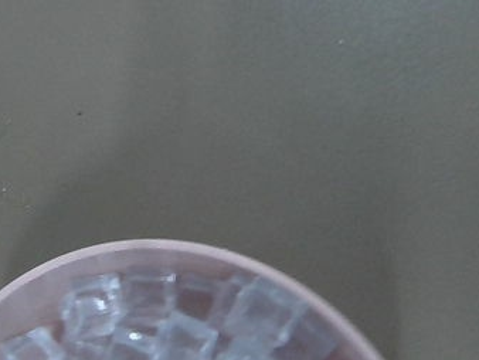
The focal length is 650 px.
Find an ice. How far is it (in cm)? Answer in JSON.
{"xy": [183, 350], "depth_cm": 27.3}
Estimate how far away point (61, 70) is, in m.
0.361
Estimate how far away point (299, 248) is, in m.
0.327
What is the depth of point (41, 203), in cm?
35.5
